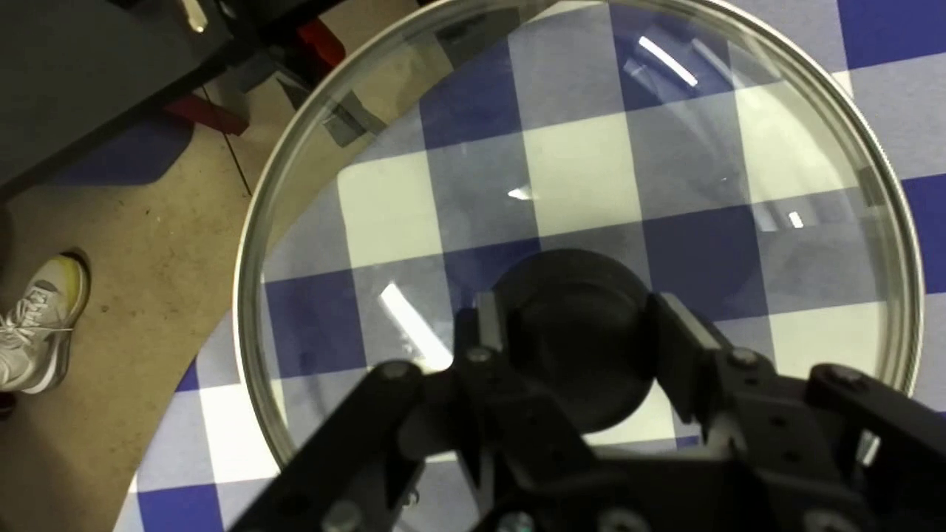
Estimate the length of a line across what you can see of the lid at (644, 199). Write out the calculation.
Physical size ≈ 23.0 cm
Opposite edges: (241, 247), (892, 171)
Size in pixels = √((892 - 241)² + (247 - 171)²) = 655 px
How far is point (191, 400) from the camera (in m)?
0.249
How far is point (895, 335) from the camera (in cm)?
19.6
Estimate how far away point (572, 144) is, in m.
0.215
